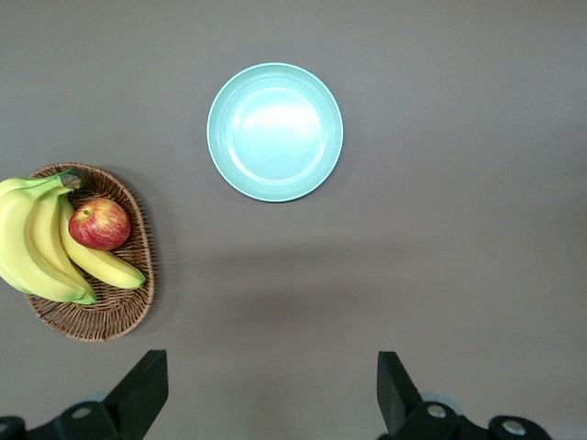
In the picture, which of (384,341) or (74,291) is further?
(384,341)

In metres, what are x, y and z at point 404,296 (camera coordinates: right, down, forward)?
(0.177, 0.119, 0.579)

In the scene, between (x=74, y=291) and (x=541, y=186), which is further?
(x=541, y=186)

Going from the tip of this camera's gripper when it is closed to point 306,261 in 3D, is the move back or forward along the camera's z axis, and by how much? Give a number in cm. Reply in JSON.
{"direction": "forward", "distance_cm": 40.6}

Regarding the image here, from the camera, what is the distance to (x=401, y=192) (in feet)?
1.814

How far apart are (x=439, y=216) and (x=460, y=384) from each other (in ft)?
0.967

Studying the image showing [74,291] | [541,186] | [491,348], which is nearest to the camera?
[74,291]

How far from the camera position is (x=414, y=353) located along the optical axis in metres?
0.595

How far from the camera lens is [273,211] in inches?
21.97

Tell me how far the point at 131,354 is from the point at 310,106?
49.9cm

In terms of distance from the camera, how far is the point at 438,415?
0.331ft

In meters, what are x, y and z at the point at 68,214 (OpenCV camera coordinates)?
(-0.330, -0.014, 0.511)

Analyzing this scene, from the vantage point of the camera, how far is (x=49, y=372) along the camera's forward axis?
23.66 inches

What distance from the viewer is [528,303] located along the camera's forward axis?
0.581 meters

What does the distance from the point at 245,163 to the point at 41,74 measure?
331 mm

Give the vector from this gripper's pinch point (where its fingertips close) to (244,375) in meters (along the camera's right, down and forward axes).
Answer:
(-0.078, 0.195, 0.437)

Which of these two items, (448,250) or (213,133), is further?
(448,250)

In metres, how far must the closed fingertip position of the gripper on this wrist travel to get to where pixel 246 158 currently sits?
0.411

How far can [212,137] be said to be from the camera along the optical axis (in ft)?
1.706

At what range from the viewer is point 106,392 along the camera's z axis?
0.607m

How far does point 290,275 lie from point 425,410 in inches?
18.61

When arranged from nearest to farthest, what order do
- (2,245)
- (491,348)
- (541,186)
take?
(2,245), (541,186), (491,348)

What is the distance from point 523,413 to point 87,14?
3.115ft

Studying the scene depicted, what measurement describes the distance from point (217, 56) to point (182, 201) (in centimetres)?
22.4

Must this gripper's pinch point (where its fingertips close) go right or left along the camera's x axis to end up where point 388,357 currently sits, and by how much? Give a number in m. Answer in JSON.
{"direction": "right", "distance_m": 0.047}

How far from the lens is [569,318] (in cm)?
58.5

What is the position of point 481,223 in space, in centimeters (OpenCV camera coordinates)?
(29.3, -0.1, 56.1)
